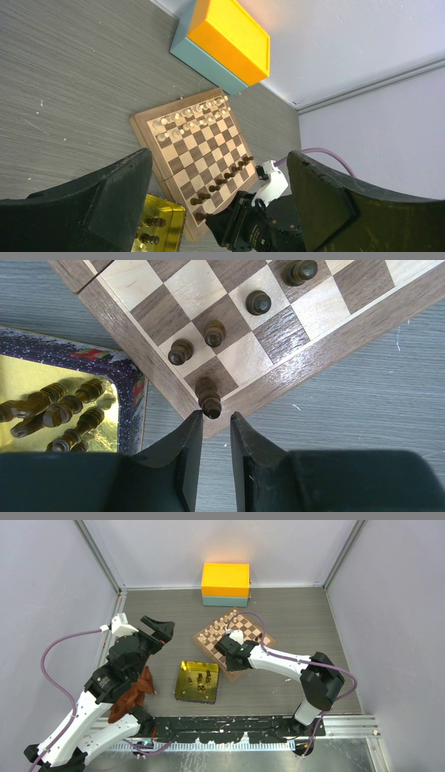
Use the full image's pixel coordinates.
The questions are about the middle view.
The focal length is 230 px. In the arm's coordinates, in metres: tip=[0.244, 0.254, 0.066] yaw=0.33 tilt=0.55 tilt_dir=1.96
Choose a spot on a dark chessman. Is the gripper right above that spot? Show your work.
Dark chessman: pixel (209, 397)
Where the gripper would land: (214, 416)
Gap right in the image: about -0.004 m
Gap up in the image: about 0.010 m
Image right, in the arm's axes = (cos(yaw), sin(yaw)) = (cos(0.33), sin(0.33)) = (0.946, 0.324)
Image up, in the arm's axes = (-sin(yaw), cos(yaw)) = (-0.324, 0.946)
Move = gap right * image right + gap up * image up = -0.004 * (0.946, 0.324) + 0.010 * (-0.324, 0.946) = (-0.007, 0.008) m
New position = tip + move = (0.244, 0.254) + (-0.007, 0.008) = (0.237, 0.262) m
Distance to move = sqrt((-0.007)^2 + 0.008^2) = 0.011 m
Lined up (within 0.02 m)? 0.011 < 0.02, so yes
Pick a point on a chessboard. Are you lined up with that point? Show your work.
Chessboard: pixel (336, 341)
Where the gripper would land: (214, 416)
Gap right in the image: about 0.085 m
Gap up in the image: about 0.046 m
Image right, in the arm's axes = (cos(yaw), sin(yaw)) = (cos(0.33), sin(0.33)) = (0.946, 0.324)
Image up, in the arm's axes = (-sin(yaw), cos(yaw)) = (-0.324, 0.946)
Move = gap right * image right + gap up * image up = 0.085 * (0.946, 0.324) + 0.046 * (-0.324, 0.946) = (0.066, 0.071) m
New position = tip + move = (0.244, 0.254) + (0.066, 0.071) = (0.310, 0.325) m
Distance to move = sqrt(0.066^2 + 0.071^2) = 0.097 m
Lined up (within 0.02 m)? 0.097 >= 0.02, so no
